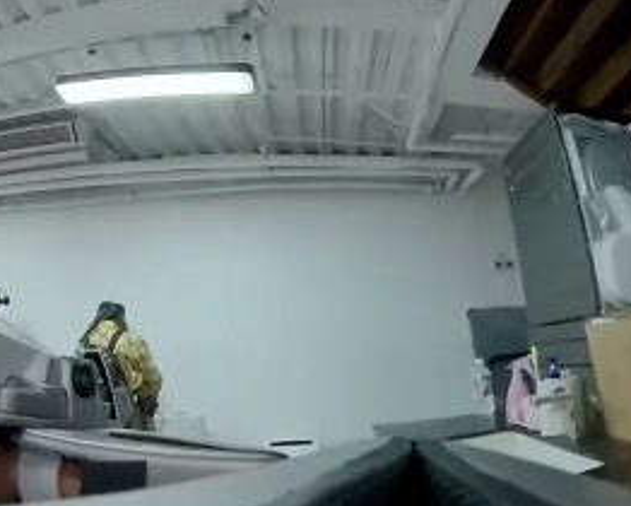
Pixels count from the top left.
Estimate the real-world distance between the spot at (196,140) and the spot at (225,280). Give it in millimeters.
Around 1240 mm, point to point.
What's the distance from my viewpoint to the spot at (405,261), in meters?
2.962 m from the camera.
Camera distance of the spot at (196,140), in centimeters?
I'd say 315.7 cm.
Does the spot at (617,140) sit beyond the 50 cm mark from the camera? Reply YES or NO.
YES
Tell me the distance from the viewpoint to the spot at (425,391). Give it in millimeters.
2623 mm or so.
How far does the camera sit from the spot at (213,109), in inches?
Looks like 108.6 in.
